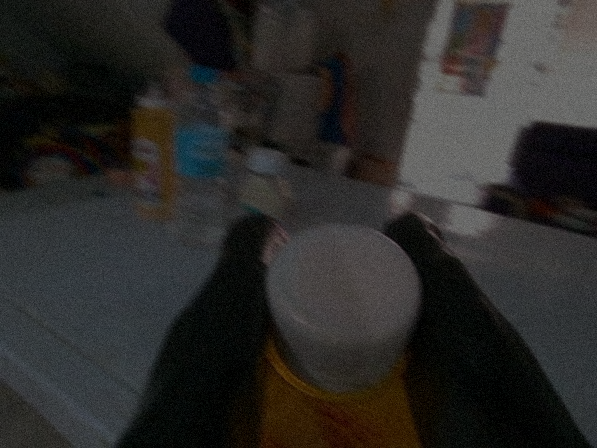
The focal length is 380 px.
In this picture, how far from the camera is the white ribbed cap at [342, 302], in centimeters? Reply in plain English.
In camera coordinates, the white ribbed cap at [342, 302] has a depth of 6.2 cm.
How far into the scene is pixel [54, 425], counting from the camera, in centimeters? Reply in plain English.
The estimated depth of pixel [54, 425] from the camera is 22.3 cm.
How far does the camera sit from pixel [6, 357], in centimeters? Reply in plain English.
From the viewpoint of this photo, pixel [6, 357] is 26.4 cm away.
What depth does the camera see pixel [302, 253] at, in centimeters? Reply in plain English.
The range from the camera to pixel [302, 253] is 7.0 cm.
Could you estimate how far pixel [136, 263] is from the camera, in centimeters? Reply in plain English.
Looking through the camera, pixel [136, 263] is about 40.0 cm away.
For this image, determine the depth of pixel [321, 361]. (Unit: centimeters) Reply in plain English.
The camera's distance to pixel [321, 361] comes out to 6.2 cm.
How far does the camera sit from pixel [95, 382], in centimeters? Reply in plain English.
The depth at pixel [95, 382] is 25.0 cm.
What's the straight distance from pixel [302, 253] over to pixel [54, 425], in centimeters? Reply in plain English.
The Euclidean distance from pixel [302, 253] to pixel [54, 425] measures 24.2 cm.
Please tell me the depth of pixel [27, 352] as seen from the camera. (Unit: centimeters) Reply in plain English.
The z-distance from the camera to pixel [27, 352] is 27.0 cm.
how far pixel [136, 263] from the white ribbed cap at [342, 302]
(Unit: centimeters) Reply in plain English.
Pixel [136, 263] and the white ribbed cap at [342, 302] sit about 38.5 cm from each other.
